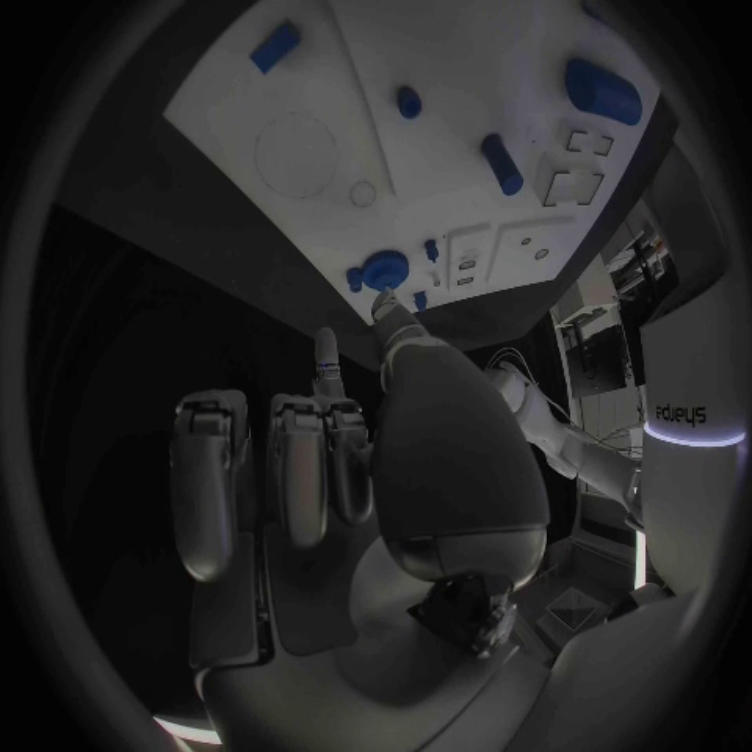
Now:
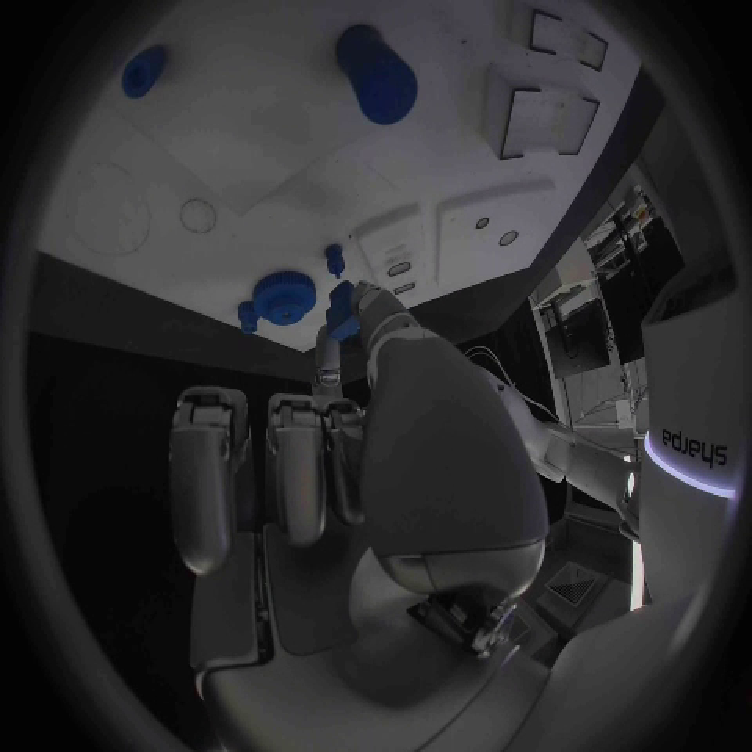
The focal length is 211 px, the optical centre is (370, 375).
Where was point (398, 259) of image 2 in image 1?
[469, 257]
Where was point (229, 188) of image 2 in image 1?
[395, 185]
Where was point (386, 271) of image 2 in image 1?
[458, 265]
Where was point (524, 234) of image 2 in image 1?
[552, 252]
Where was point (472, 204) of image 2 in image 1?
[521, 229]
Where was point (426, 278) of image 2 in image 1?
[481, 276]
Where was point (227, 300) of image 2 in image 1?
[342, 263]
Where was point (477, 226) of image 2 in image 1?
[522, 243]
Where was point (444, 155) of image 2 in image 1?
[510, 198]
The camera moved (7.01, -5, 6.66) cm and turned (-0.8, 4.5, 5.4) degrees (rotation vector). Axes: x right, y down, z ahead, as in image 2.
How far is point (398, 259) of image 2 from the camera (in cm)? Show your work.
Match in image 1: (469, 257)
Lens distortion: too large to triangulate
Estimated depth ≈ 17.8 cm
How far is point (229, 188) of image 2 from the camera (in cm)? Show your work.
Match in image 1: (395, 185)
Lens distortion: too large to triangulate
Estimated depth ≈ 7.8 cm
